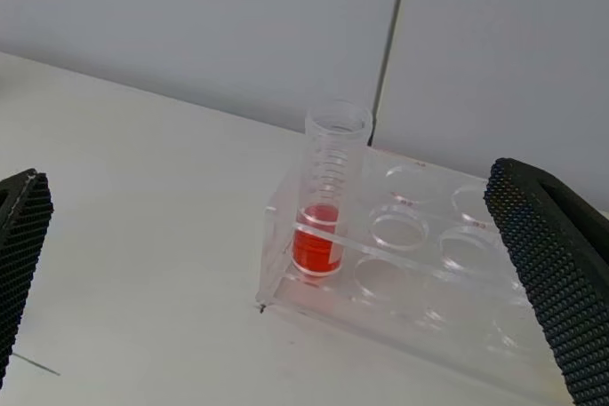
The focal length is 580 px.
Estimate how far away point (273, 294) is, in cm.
33.8
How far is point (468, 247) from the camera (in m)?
0.299
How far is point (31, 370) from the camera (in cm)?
30.2
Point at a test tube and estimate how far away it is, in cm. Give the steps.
Pixel: (340, 122)
Edges: (299, 182), (352, 194)
Apparent size = √((352 - 299)² + (194 - 182)²) = 54 px
Actual size ≈ 2.6 cm
Depth = focal length × actual size / apparent size = 580 × 2.6 / 54 = 27.9 cm
